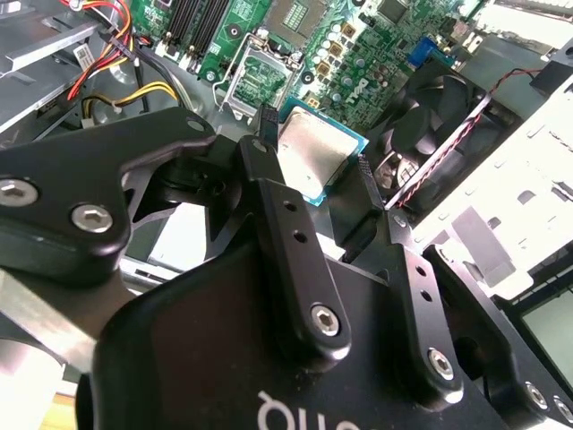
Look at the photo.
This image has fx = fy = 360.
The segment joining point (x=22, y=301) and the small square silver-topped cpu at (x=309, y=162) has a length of 11.8 centimeters.
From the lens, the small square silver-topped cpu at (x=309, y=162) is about 15.9 centimeters away.
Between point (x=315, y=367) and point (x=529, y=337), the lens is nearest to point (x=315, y=367).
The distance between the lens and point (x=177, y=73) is 32.2 centimeters.
